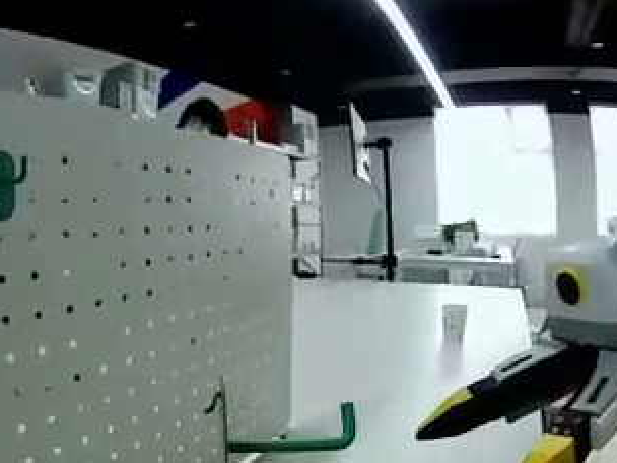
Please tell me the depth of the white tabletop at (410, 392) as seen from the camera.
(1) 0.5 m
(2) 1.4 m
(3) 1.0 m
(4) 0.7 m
(4) 0.7 m

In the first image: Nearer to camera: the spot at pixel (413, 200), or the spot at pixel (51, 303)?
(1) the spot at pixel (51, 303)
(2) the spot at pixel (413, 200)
(1) the spot at pixel (51, 303)

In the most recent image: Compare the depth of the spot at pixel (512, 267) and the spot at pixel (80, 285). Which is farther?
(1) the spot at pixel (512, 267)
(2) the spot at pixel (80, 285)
(1) the spot at pixel (512, 267)

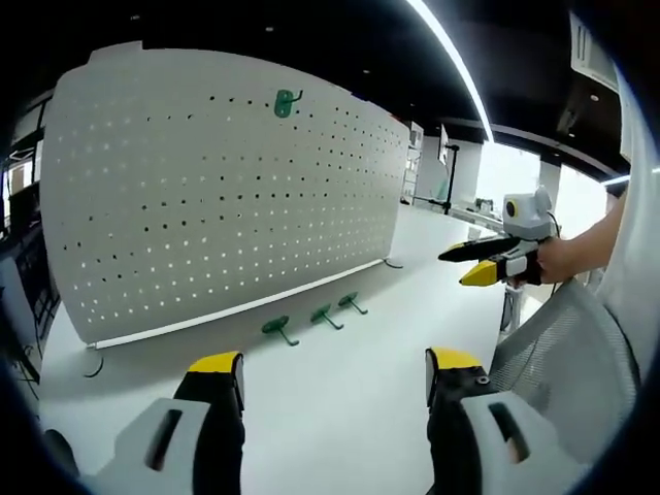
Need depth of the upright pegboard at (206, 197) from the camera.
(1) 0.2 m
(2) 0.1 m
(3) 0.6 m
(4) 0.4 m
(1) 0.2 m

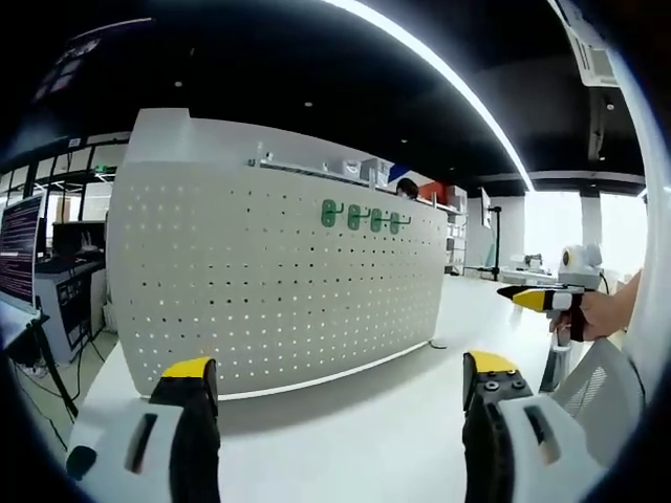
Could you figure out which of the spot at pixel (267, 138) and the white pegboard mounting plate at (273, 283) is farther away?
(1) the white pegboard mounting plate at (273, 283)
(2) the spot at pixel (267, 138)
(2) the spot at pixel (267, 138)

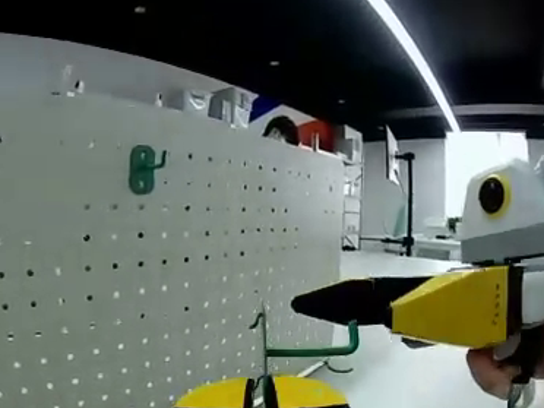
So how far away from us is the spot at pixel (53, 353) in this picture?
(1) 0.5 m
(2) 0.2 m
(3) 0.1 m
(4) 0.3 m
(2) 0.2 m

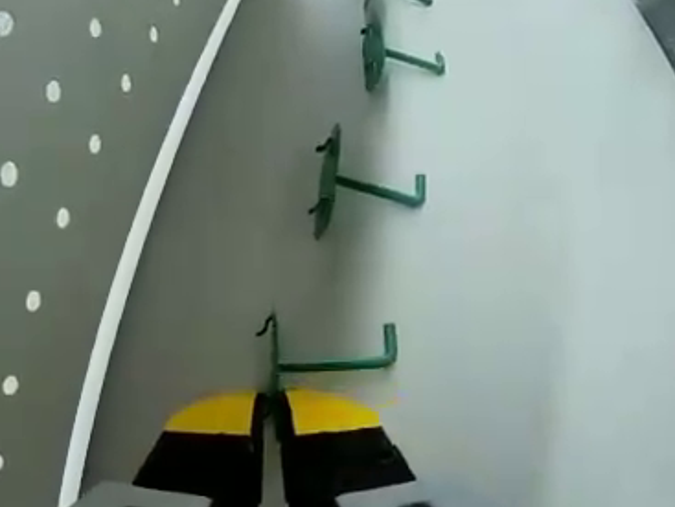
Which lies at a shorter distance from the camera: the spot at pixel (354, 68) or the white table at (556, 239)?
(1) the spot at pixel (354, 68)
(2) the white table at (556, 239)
(2) the white table at (556, 239)

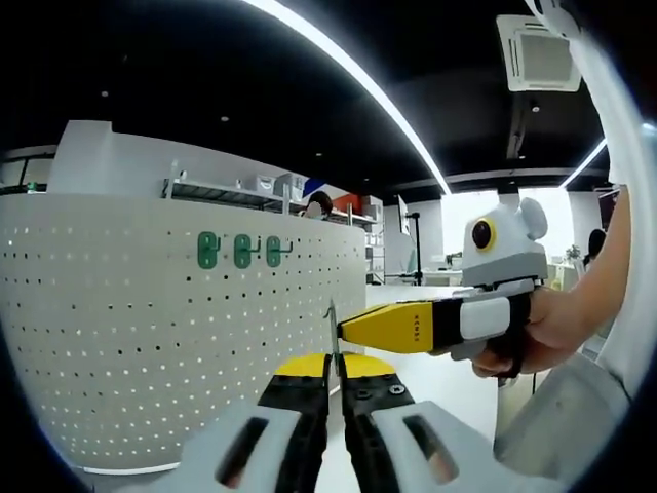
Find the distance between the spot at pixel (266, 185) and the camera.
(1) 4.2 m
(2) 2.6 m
(2) 2.6 m

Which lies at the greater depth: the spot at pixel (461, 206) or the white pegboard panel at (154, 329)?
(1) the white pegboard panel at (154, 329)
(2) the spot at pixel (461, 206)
(2) the spot at pixel (461, 206)

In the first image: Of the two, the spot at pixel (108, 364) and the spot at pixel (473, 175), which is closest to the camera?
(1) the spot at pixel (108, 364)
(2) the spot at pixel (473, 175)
(1) the spot at pixel (108, 364)

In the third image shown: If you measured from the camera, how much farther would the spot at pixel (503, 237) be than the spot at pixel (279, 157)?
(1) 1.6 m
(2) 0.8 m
(1) 1.6 m

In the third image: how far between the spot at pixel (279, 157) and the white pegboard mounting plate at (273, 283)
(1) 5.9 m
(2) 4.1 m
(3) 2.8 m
(3) 2.8 m

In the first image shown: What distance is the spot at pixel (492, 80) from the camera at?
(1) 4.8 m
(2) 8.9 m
(1) 4.8 m

